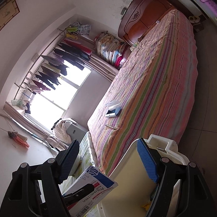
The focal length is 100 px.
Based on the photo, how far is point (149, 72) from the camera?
0.468 m

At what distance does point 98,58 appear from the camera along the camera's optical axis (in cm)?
272.4

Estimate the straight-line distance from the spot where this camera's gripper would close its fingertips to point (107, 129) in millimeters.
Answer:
387

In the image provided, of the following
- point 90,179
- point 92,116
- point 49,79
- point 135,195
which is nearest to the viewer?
point 90,179

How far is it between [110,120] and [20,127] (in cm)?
197.0

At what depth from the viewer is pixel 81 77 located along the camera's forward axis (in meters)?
2.974

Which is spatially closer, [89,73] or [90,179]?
[90,179]

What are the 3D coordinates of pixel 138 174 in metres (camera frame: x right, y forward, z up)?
(0.083, 0.228, -0.180)

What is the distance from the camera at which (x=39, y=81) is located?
216.0 centimetres

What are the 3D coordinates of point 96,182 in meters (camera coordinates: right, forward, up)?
(-0.024, 0.168, -0.150)

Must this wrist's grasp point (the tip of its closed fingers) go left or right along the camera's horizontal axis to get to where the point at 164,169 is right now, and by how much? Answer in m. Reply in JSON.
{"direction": "right", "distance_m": 0.046}

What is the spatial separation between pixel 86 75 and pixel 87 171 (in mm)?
3099

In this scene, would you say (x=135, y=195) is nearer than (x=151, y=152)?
No

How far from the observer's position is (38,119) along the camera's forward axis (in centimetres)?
251.7

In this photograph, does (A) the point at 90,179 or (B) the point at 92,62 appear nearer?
(A) the point at 90,179

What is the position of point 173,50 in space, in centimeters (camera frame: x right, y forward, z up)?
(42.2, 48.8, 38.0)

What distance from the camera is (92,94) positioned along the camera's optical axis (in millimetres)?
2952

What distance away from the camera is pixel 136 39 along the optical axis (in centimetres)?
180.5

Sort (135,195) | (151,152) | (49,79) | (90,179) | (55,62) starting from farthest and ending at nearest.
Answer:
(49,79) > (55,62) > (135,195) > (90,179) > (151,152)

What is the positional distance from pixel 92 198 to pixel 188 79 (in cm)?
73.6

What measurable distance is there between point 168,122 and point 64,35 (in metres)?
3.274

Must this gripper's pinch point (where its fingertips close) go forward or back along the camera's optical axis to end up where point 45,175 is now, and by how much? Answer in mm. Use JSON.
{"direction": "back", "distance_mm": 76}

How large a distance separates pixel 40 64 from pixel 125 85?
261.3 centimetres

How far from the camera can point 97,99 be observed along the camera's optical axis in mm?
2969

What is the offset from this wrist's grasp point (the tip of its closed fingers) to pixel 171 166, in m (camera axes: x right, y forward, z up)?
(0.052, -0.064, -0.004)

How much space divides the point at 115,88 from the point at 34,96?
7.520ft

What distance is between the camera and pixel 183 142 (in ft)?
1.593
